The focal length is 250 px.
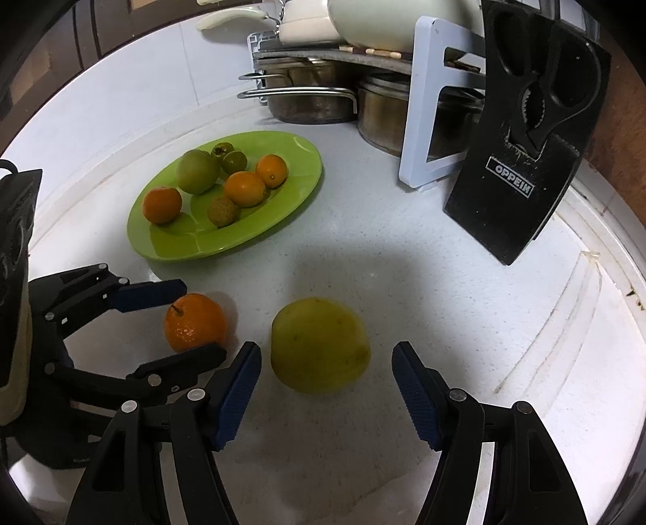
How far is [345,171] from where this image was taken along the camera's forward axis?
24.9 centimetres

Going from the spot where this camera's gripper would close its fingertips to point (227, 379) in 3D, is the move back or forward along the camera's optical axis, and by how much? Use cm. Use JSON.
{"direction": "back", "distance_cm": 4.7}

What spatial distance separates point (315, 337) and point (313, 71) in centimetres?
33.7

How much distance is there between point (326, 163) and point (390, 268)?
0.154 m

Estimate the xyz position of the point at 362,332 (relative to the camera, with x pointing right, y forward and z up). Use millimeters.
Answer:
(17, 112, -26)

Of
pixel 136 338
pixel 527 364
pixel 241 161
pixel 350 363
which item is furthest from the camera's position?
pixel 241 161

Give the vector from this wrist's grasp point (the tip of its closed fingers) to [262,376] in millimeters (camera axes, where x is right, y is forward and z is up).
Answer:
(-39, 7, -23)

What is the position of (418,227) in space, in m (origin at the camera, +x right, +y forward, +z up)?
(0.077, 0.199, 0.042)

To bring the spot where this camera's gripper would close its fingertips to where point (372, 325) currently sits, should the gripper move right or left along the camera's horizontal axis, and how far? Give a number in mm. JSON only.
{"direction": "right", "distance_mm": 28}

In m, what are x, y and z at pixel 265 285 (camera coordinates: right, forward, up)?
(-0.044, 0.172, -0.006)

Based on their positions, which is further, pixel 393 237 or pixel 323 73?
pixel 323 73

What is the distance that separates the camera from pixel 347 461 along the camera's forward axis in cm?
10.7

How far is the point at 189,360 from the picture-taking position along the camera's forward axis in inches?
4.29

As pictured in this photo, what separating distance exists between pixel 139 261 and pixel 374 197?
9.32 inches

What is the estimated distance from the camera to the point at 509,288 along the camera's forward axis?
16.1 centimetres

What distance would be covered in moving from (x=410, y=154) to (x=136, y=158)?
493mm

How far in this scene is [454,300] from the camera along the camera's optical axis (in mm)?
159

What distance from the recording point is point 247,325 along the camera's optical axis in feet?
0.508

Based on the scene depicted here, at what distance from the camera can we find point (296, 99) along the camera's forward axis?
0.951ft

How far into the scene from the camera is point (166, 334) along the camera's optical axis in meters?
0.125

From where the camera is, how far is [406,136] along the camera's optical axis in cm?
17.1

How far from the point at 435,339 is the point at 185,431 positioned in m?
0.143

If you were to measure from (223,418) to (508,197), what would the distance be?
214 millimetres

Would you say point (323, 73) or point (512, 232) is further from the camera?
point (323, 73)

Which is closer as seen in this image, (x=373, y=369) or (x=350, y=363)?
(x=350, y=363)

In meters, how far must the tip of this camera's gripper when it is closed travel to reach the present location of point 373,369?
0.033

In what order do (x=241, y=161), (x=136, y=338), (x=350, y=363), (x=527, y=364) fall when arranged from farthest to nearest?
1. (x=241, y=161)
2. (x=136, y=338)
3. (x=527, y=364)
4. (x=350, y=363)
